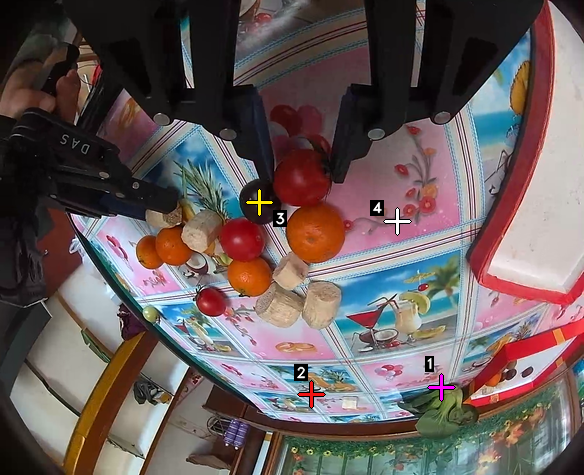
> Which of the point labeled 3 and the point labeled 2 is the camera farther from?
I'd go with the point labeled 2.
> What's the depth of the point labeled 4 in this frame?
13.9 cm.
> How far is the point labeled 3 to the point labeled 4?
Around 8.9 cm, point to point.
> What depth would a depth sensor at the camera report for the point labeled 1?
Looks like 26.9 cm.
